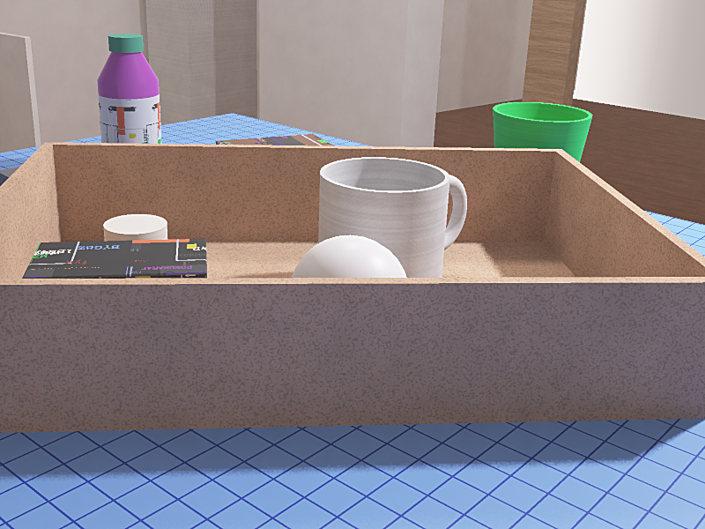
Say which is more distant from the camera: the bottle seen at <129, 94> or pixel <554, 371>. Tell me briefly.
The bottle seen at <129, 94>, by depth.
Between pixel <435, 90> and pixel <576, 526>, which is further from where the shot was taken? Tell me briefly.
My answer is pixel <435, 90>.
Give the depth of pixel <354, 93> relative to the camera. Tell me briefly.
Around 2.54 m.
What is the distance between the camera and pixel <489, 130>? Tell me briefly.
That's 4.35 m.
